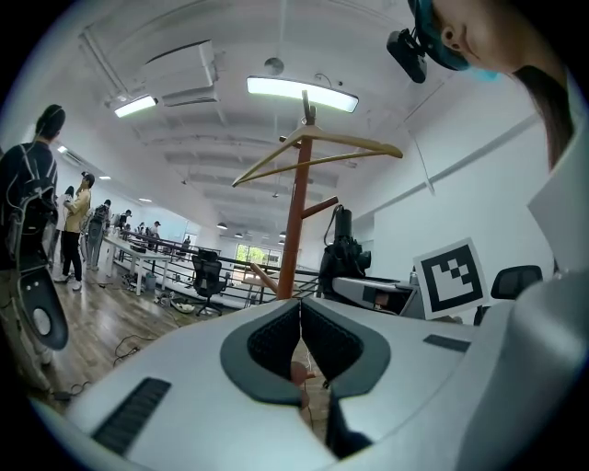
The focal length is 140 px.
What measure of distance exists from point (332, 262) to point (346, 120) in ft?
8.407

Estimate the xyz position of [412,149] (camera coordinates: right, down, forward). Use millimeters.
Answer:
(1428, -1017, 1240)

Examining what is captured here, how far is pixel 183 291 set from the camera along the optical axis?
2387mm

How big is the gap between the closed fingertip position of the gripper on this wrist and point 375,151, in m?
0.297

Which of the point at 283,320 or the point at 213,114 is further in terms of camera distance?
the point at 213,114

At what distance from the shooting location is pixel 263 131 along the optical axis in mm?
2200

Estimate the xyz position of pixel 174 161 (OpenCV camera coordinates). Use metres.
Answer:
(-3.370, -1.993, 2.891)

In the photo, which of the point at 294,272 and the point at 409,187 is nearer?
the point at 294,272

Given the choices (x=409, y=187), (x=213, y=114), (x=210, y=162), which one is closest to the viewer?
(x=409, y=187)

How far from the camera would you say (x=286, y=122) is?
201.4cm

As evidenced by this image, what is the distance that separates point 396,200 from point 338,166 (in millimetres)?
1874

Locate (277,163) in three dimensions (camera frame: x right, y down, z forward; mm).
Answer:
(-436, -1697, 3166)

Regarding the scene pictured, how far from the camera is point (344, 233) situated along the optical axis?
0.240 meters

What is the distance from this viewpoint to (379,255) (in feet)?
5.852

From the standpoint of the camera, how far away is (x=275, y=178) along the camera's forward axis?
3717 millimetres

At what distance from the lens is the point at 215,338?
0.051 metres

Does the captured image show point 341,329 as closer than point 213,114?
Yes

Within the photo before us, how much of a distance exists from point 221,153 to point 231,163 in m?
0.372

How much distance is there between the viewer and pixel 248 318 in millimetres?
71

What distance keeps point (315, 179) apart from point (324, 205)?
360.2 cm

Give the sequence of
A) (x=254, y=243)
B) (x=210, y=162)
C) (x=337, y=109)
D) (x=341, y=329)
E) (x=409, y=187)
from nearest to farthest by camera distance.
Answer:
(x=341, y=329)
(x=337, y=109)
(x=409, y=187)
(x=210, y=162)
(x=254, y=243)

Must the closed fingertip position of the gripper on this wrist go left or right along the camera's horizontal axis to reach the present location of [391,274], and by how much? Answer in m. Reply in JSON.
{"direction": "right", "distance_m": 1.186}

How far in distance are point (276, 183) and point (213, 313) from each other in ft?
11.656

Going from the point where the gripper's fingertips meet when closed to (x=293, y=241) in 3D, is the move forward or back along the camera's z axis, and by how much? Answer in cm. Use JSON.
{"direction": "forward", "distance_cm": 18.2}

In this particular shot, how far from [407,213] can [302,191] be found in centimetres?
171.6

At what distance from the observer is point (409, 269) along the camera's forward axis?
1249 millimetres

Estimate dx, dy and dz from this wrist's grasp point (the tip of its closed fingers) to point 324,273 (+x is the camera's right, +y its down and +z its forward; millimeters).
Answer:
(36, 9, 95)
